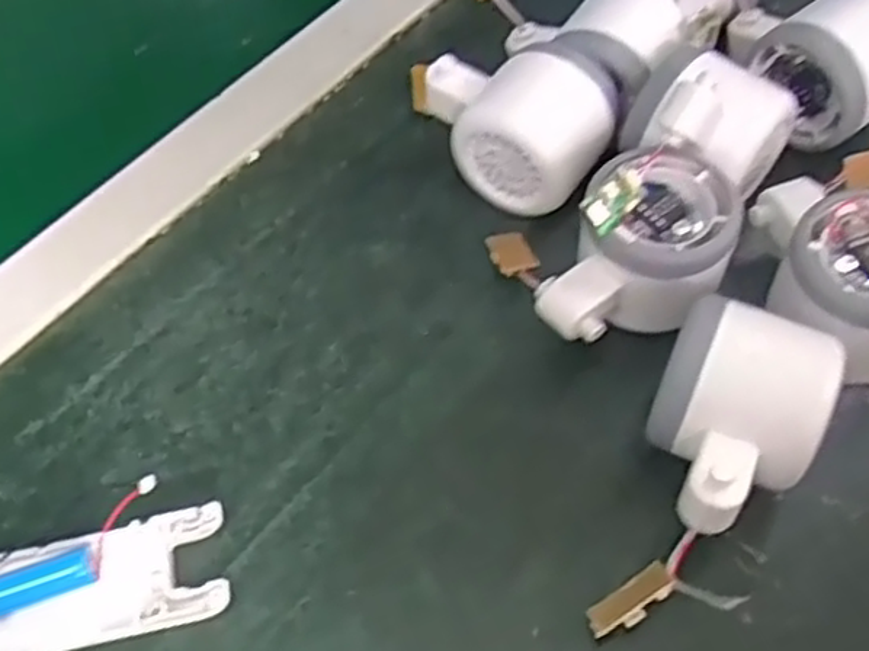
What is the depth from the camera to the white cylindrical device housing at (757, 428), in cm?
32.9
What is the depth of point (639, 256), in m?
0.34
